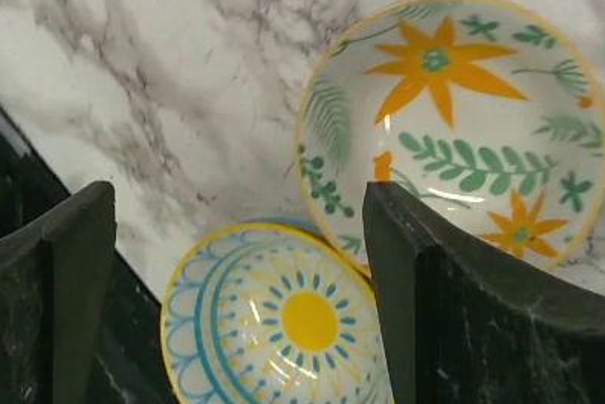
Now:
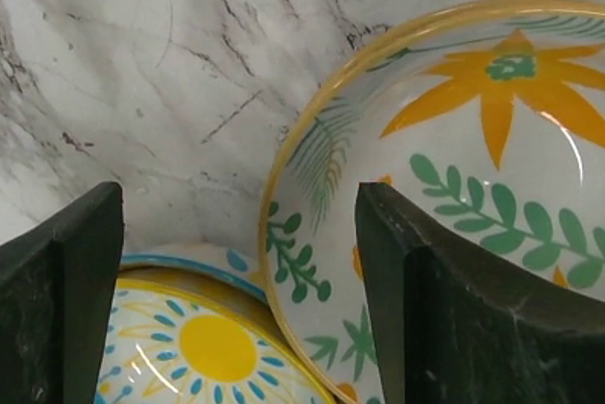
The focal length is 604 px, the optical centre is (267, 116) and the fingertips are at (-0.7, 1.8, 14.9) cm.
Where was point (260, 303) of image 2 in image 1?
[312, 232]
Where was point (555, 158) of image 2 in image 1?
[486, 114]
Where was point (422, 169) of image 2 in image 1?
[408, 141]
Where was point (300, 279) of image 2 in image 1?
[329, 200]
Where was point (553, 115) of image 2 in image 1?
[474, 87]
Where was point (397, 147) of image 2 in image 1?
[388, 130]
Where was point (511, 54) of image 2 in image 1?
[428, 49]
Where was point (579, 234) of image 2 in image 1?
[518, 161]
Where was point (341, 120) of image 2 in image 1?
[332, 93]
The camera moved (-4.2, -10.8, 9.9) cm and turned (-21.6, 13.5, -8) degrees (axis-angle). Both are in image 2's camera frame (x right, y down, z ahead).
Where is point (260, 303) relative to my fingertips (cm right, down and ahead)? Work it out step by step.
In image 1: (312, 232)
Lens distortion: small
Corrected for the turn = (312, 232) rotated by (21.6, -13.5, 8) degrees = (167, -4)
Shift in y = -4 − 303 = -307 px
Pixels from centre = -4 − 116 = -120 px
Depth = (focal length × move down − pixels from centre × move ahead) / shift = (604 × (-10.8) − (-120) × 9.9) / (-307) = (-6523.2 − (-1188)) / (-307) = -5335.2 / (-307) = 17.4 cm
Right of the camera = (x − centre x) × depth / focal length = (260 − 267) × 17.4 / 604 = -0.2 cm
Down from the camera = (y − centre y) × depth / focal length = (303 − 116) × 17.4 / 604 = 5.4 cm
Offset = (right, down, depth) − fingertips = (-0.2, 5.4, 17.4) − (-0.7, 1.8, 14.9) = (0.5, 3.6, 2.5) cm
Is that point where the fingertips would close? no
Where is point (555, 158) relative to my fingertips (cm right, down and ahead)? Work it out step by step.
In image 1: (486, 114)
Lens distortion: small
Corrected for the turn = (486, 114) rotated by (21.6, -13.5, 8) degrees = (357, -97)
Shift in y = -97 − 158 = -255 px
Pixels from centre = -97 − 116 = -213 px
Depth = (focal length × move down − pixels from centre × move ahead) / shift = (604 × (-10.8) − (-213) × 9.9) / (-255) = (-6523.2 − (-2108.7)) / (-255) = -4414.5 / (-255) = 17.3 cm
Right of the camera = (x − centre x) × depth / focal length = (555 − 267) × 17.3 / 604 = 8.2 cm
Down from the camera = (y − centre y) × depth / focal length = (158 − 116) × 17.3 / 604 = 1.2 cm
Offset = (right, down, depth) − fingertips = (8.2, 1.2, 17.3) − (-0.7, 1.8, 14.9) = (8.9, -0.6, 2.4) cm
Is that point where the fingertips would close? no
